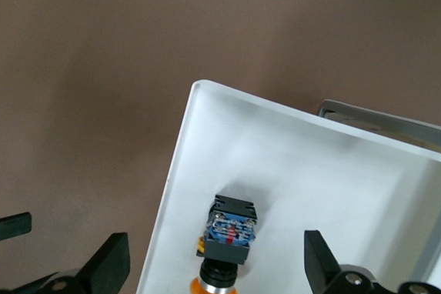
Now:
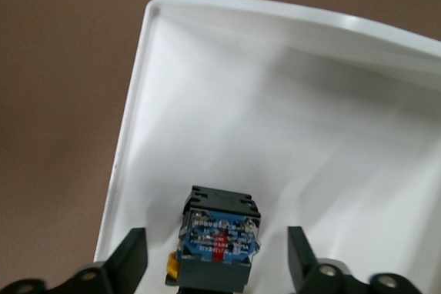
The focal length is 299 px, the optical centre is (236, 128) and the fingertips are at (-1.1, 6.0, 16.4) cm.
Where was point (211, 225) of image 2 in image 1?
[226, 221]
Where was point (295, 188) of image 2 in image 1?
[284, 201]
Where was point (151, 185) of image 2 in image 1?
[190, 192]
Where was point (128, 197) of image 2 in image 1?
[174, 199]
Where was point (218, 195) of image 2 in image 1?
[231, 202]
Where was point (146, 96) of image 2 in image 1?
[190, 136]
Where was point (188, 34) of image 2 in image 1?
[218, 98]
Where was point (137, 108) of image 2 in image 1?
[183, 144]
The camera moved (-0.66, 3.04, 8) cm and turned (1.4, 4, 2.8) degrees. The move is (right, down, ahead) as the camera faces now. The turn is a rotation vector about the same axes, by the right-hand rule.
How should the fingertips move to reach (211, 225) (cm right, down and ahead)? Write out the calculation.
Same point in image 1: (226, 221)
Lens distortion: small
Corrected for the turn = (226, 221) rotated by (-1.4, -4, -2.8) degrees = (210, 230)
Parallax in y = 230 - 225 = 5 px, too small to triangulate
Estimated depth: about 14.0 cm
Right of the camera = (x - centre x) * depth / focal length = (211 - 236) * 14.0 / 299 = -1.2 cm
Down from the camera = (y - centre y) * depth / focal length = (225 - 128) * 14.0 / 299 = 4.5 cm
Offset = (right, down, depth) - fingertips = (-1.2, 4.5, 14.0) - (-1.1, 6.0, 16.4) = (-0.1, -1.5, -2.4) cm
Would closing now pinch that exact spot? maybe
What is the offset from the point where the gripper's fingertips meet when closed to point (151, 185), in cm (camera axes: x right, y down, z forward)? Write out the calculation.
Same point in image 1: (190, 192)
Lens distortion: small
Corrected for the turn = (190, 192) rotated by (-1.4, -4, -2.8) degrees = (171, 203)
Parallax in x = 171 - 151 = 20 px
Pixels from centre = 171 - 236 = -65 px
Depth = (focal length * move right - pixels from centre * move ahead) / parallax = (299 * (-0.66) - (-65) * 8) / 20 = (-197.34 - (-520)) / 20 = 322.66 / 20 = 16.1 cm
Right of the camera = (x - centre x) * depth / focal length = (151 - 236) * 16.1 / 299 = -4.6 cm
Down from the camera = (y - centre y) * depth / focal length = (185 - 128) * 16.1 / 299 = 3.1 cm
Offset = (right, down, depth) - fingertips = (-4.6, 3.1, 16.1) - (-1.1, 6.0, 16.4) = (-3.5, -2.9, -0.3) cm
Would closing now pinch that exact spot? no
